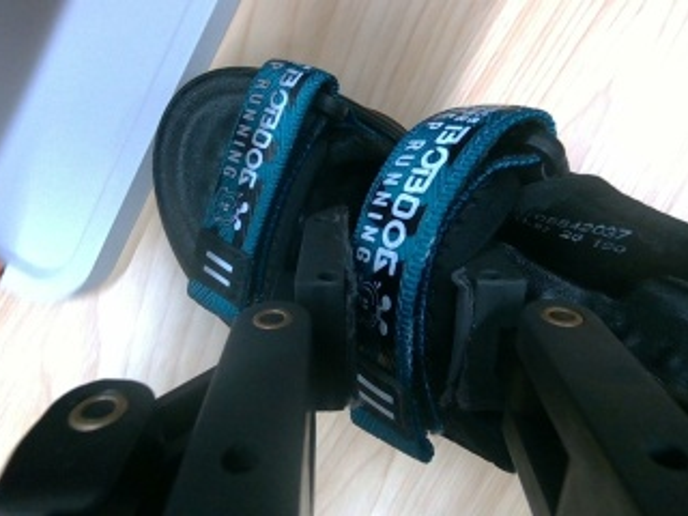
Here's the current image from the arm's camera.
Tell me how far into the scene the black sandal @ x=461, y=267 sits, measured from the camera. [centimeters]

around 8.9 cm

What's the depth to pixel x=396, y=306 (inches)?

around 3.5 in

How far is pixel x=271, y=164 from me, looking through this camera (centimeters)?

around 10.8 cm

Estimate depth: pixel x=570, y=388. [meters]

around 0.059 m

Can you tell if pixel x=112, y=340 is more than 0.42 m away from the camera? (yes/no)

no

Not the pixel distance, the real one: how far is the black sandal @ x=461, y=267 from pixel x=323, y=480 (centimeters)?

around 11.8 cm

